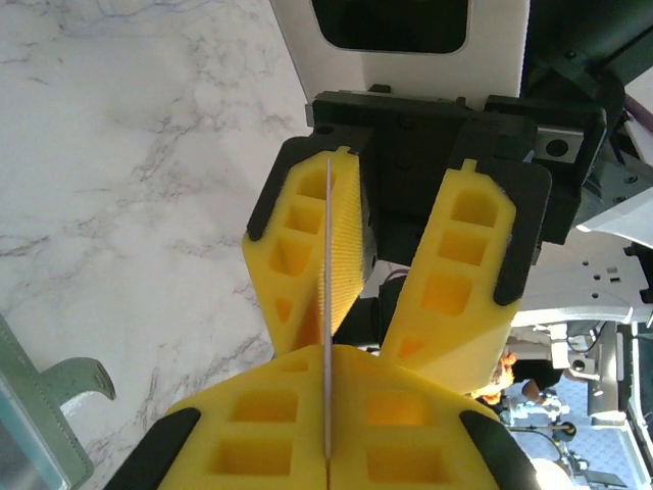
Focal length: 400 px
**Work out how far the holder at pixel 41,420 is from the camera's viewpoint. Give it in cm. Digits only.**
19.8

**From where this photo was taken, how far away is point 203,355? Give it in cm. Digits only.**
31.5

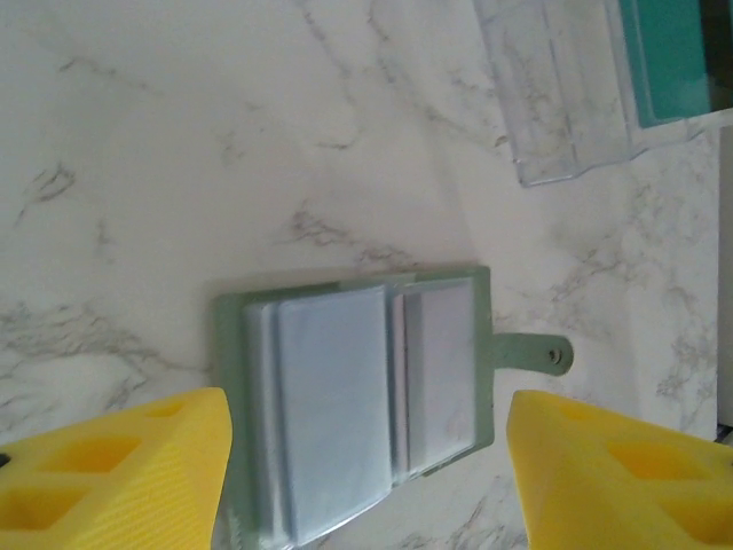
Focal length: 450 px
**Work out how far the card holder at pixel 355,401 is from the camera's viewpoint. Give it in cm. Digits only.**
18.6

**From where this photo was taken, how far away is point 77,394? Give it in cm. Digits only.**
14.0

